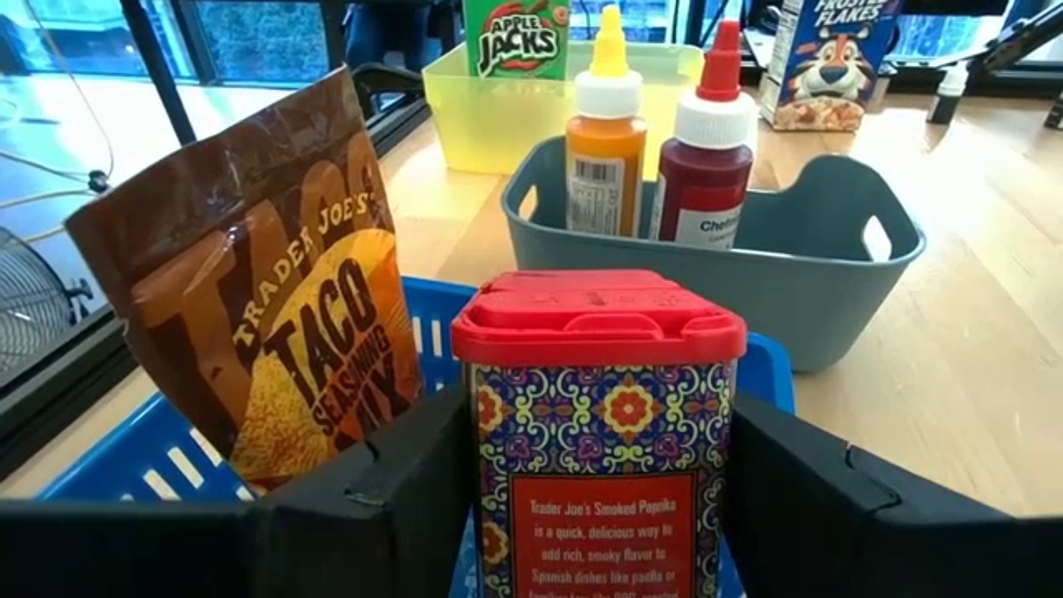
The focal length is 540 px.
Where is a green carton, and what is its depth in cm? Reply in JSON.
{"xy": [517, 39], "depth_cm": 38.7}
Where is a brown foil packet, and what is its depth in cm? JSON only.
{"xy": [268, 316], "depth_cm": 10.0}
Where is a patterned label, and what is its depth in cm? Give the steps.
Pixel: (598, 422)
Edge pixels: (480, 483), (723, 479)
Size in pixels = sqrt((723 - 480)**2 + (483 - 479)**2) = 243 px
True size ~ 3.8 cm
Depth = focal length * true size / size in pixels = 540 * 3.8 / 243 = 8.4 cm
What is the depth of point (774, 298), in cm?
18.8
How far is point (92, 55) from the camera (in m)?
3.38
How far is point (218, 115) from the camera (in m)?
3.17
